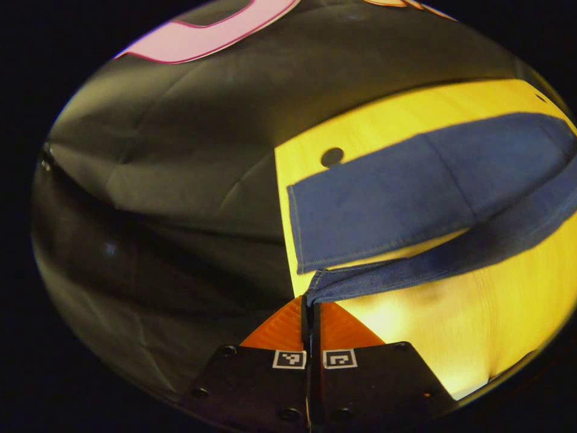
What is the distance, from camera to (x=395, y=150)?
0.921 feet

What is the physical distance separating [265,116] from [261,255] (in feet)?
1.755

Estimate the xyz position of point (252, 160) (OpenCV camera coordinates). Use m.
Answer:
(-0.090, -0.154, 0.446)

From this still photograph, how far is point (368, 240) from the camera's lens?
267mm

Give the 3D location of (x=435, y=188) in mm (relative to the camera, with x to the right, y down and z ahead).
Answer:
(218, -50, 224)

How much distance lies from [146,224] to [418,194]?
707mm

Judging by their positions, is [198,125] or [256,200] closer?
[198,125]

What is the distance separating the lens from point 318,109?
32.1 centimetres

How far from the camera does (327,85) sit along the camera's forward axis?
10.30 inches

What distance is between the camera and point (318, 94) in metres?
0.280

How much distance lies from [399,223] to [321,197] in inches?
5.88

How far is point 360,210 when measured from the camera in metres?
0.291

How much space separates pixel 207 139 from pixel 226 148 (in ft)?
0.181

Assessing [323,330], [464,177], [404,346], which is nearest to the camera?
[404,346]

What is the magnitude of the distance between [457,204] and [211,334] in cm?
64.8

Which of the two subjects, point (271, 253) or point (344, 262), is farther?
point (271, 253)

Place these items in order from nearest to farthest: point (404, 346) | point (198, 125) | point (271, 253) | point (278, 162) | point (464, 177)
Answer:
point (404, 346) < point (464, 177) < point (198, 125) < point (278, 162) < point (271, 253)

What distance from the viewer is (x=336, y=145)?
362mm

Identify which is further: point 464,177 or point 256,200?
point 256,200

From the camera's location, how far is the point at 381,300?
221 millimetres

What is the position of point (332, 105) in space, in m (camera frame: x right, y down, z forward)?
(0.079, -0.250, 0.314)

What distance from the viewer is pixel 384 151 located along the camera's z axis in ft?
0.965

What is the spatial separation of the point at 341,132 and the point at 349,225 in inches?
9.15
